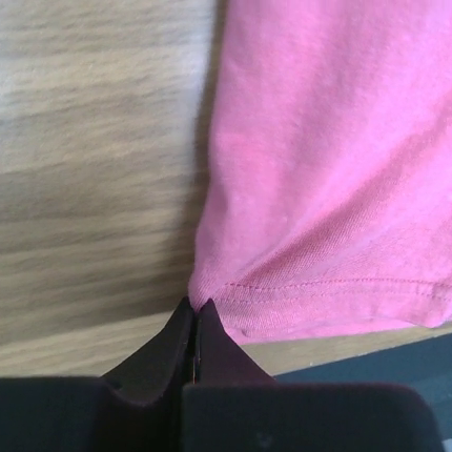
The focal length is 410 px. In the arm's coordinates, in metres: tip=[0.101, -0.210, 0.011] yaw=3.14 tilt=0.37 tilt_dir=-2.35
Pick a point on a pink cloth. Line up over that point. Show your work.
Pink cloth: pixel (377, 197)
Going straight down, the gripper lands at: (194, 293)
Error right in the image ≈ 0.067 m
Error up in the image ≈ 0.032 m
Image right, in the arm's axes = (cos(yaw), sin(yaw)) = (cos(3.14), sin(3.14)) = (-1.000, 0.002)
Image up, in the arm's axes = (-sin(yaw), cos(yaw)) = (-0.002, -1.000)
Move = error right × image right + error up × image up = 0.067 × (-1.000, 0.002) + 0.032 × (-0.002, -1.000) = (-0.067, -0.032) m
Target = tip + move = (0.101, -0.210) + (-0.067, -0.032) = (0.034, -0.242) m
Distance to move = √((-0.067)² + (-0.032)²) = 0.074 m
Already lined up (within 0.02 m)? 0.074 ≥ 0.02, so no
